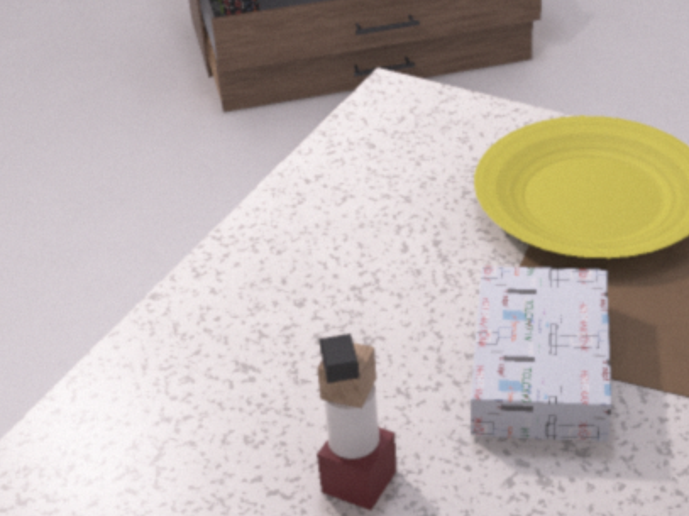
<question>Let me check the distance from the box near <542, 356> to the spot at <344, 455>. (in cm)</question>
<answer>16.3 centimetres</answer>
<question>The box near <542, 356> or the spot at <224, 230>, which one's closer?</question>
<answer>The box near <542, 356></answer>
<question>Compared with the spot at <359, 173>, is the spot at <344, 455> closer to the camera? (Y/N)</question>
<answer>Y</answer>
